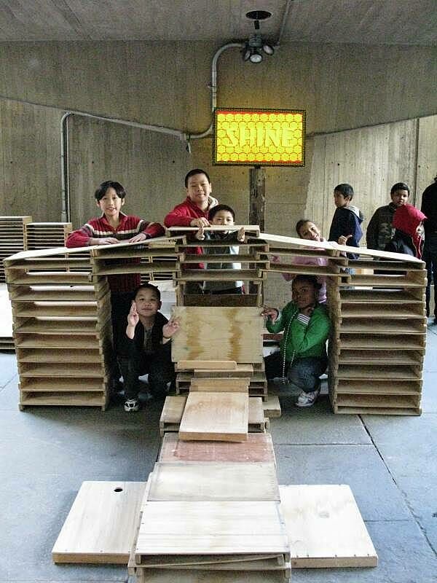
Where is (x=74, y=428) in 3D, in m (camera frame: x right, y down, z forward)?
(-1.27, 1.21, 5.06)

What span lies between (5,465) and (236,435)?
183 cm

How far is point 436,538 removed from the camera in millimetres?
3473

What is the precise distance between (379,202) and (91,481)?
377 inches

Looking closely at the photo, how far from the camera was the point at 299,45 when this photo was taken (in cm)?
866

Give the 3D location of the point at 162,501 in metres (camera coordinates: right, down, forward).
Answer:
(-0.32, 1.19, 3.27)

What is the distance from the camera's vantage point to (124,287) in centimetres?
570

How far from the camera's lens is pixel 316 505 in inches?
144

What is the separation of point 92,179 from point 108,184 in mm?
7370

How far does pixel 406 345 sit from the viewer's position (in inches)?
209

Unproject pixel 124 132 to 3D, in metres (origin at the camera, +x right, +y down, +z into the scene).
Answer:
(-1.99, -3.37, 12.19)

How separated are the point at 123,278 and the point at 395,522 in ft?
10.9

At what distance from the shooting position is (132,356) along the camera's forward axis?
5363mm

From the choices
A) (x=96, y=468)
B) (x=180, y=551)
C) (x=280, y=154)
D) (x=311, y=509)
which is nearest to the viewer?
(x=180, y=551)

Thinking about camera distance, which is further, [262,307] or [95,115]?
[95,115]

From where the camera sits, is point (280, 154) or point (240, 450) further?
point (280, 154)

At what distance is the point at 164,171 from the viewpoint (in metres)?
12.1

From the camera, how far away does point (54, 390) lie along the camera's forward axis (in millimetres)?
5434

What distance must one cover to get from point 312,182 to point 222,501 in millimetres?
9230

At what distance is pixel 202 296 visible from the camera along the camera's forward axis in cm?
558

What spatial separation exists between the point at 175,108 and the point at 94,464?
6094 millimetres

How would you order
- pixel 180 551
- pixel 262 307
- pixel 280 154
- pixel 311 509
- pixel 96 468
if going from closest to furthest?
1. pixel 180 551
2. pixel 311 509
3. pixel 96 468
4. pixel 262 307
5. pixel 280 154

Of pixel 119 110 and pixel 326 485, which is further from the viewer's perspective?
pixel 119 110
